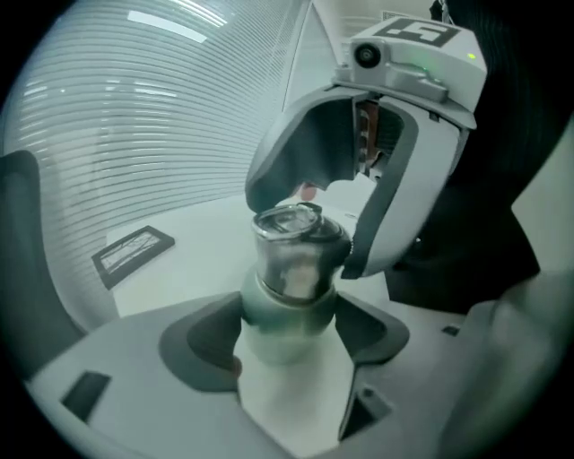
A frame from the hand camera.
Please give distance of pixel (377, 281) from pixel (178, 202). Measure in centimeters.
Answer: Best guess: 60.4 cm.
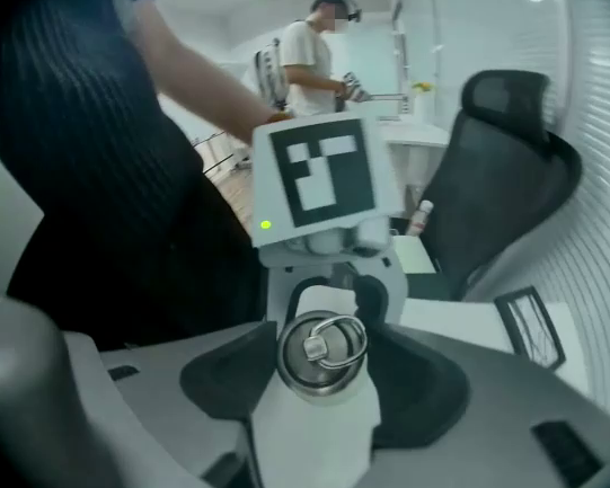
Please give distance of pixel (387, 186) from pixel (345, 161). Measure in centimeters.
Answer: Best guess: 2.9 cm.
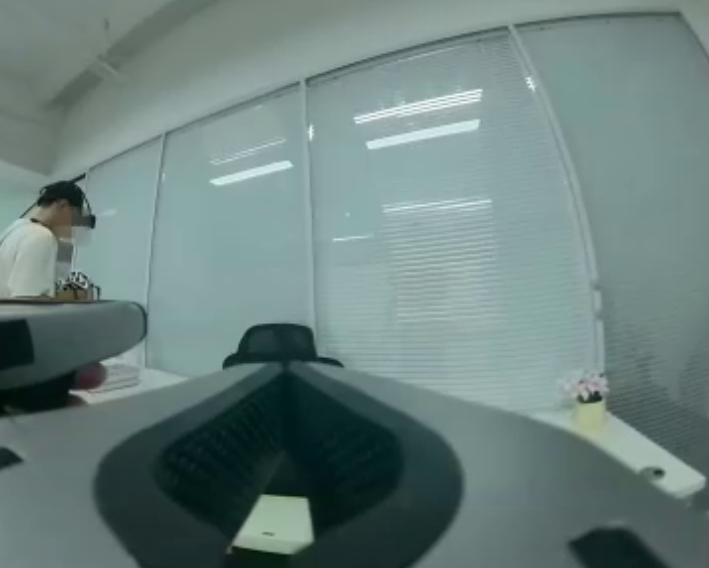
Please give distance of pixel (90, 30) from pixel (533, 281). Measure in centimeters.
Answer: Best guess: 347.3 cm.
